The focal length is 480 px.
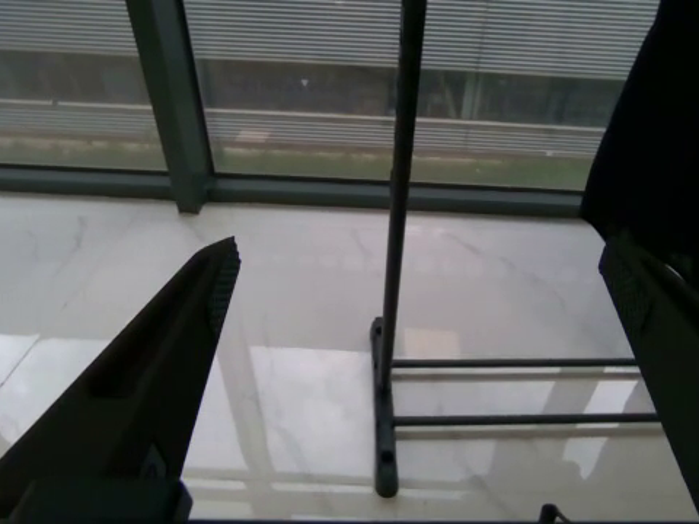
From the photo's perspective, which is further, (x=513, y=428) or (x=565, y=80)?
(x=565, y=80)

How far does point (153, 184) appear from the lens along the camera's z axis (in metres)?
1.636

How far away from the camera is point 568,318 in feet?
3.903

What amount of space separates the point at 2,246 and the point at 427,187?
133.3cm

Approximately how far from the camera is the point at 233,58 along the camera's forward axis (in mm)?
1491

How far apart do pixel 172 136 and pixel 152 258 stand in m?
0.370

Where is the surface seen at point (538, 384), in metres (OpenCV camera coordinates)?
(0.420, 0.275, 1.030)

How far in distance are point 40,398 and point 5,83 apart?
44.40 inches

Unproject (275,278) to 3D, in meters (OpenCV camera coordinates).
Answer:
(-0.204, 0.048, 1.347)

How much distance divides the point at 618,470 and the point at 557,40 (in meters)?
1.148

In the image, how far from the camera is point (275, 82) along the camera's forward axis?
1522 mm

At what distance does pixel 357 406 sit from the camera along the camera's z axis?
0.993m

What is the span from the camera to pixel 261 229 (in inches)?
60.33

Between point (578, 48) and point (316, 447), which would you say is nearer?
point (316, 447)

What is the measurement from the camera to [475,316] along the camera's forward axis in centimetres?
120.9

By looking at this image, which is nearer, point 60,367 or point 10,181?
point 60,367

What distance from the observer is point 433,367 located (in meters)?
1.079

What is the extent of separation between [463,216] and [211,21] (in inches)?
38.55

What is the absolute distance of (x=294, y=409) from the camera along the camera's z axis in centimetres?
98.9

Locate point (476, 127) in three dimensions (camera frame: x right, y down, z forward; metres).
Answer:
(0.419, -0.440, 1.534)

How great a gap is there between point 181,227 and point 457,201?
89.8 cm
